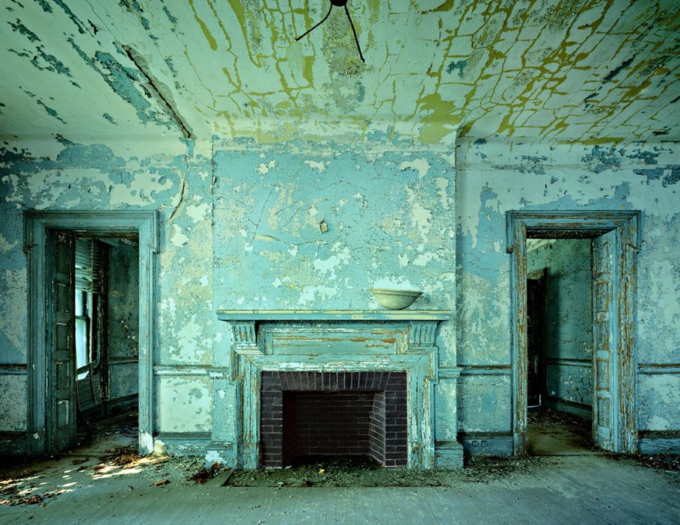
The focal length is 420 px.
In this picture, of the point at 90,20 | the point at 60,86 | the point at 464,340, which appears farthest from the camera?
the point at 464,340

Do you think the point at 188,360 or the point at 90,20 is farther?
the point at 188,360

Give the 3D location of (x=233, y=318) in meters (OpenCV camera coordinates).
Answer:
(-0.84, 0.44, 3.35)

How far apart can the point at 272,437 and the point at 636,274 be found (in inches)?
141

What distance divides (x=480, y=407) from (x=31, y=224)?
14.5 ft

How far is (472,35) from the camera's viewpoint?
2528 millimetres

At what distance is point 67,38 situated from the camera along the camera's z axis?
2.58 m

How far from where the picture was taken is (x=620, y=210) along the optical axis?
3.92m

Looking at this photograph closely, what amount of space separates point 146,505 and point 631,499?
330 centimetres

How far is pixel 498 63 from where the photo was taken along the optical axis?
2.79m

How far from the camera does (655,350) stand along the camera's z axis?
3.91 metres

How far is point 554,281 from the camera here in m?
6.16

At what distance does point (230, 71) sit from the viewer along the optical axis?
2.87m

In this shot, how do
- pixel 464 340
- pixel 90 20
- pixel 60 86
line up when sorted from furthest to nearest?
1. pixel 464 340
2. pixel 60 86
3. pixel 90 20

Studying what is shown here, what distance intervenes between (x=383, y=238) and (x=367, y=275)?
0.34 metres

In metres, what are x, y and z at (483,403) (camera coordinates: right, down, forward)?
(1.29, 1.26, 3.82)

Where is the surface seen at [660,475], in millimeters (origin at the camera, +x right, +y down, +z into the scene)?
(2532, 1681, 3364)

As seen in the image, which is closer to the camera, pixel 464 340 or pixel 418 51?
pixel 418 51

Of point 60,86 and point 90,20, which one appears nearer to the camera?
point 90,20

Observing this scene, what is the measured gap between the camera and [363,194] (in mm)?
3614

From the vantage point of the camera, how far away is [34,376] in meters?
3.93

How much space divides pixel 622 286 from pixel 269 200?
331 centimetres

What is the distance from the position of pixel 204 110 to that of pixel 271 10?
1.22 metres
